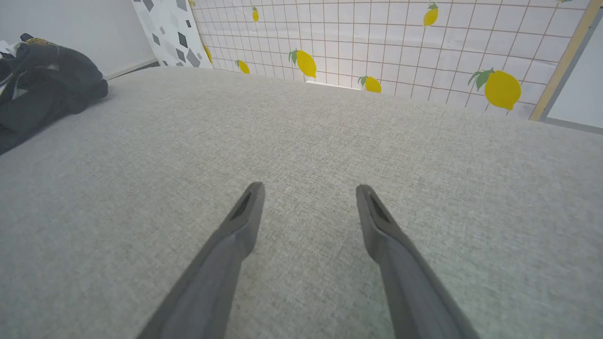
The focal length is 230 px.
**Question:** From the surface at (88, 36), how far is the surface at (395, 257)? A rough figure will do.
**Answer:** 207 centimetres.

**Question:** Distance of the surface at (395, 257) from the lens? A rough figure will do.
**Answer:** 7 centimetres.

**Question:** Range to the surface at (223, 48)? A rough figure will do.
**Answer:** 103 centimetres.

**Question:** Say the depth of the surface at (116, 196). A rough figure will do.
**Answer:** 14 centimetres.

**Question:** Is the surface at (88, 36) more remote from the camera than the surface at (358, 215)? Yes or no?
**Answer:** Yes.

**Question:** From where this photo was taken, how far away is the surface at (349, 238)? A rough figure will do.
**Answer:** 11 centimetres.

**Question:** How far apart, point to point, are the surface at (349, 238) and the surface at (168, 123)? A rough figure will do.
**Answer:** 20 centimetres.

